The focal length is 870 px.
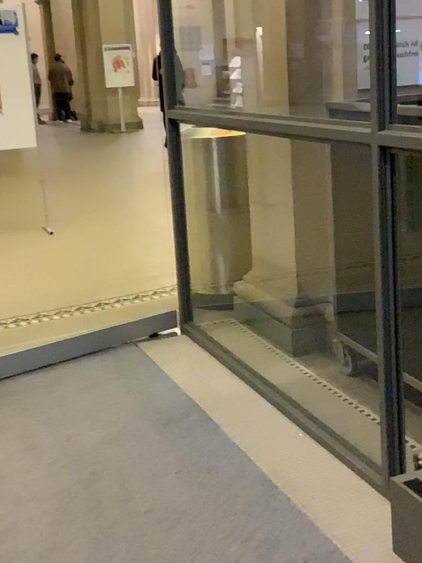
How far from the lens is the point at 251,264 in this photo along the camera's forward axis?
458cm

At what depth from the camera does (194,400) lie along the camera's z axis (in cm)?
366

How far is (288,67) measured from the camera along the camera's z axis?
3.91 meters

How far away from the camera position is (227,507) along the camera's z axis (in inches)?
110

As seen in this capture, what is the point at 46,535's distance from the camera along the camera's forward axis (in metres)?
2.68

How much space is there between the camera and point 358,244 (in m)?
3.66

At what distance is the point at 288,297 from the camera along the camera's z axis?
13.7ft

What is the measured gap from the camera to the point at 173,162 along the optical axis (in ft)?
14.0

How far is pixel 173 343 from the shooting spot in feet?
14.5

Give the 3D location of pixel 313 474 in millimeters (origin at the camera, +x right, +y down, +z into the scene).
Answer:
(340, 636, 2943)

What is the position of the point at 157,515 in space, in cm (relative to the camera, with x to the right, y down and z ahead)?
(-17, 72, 276)
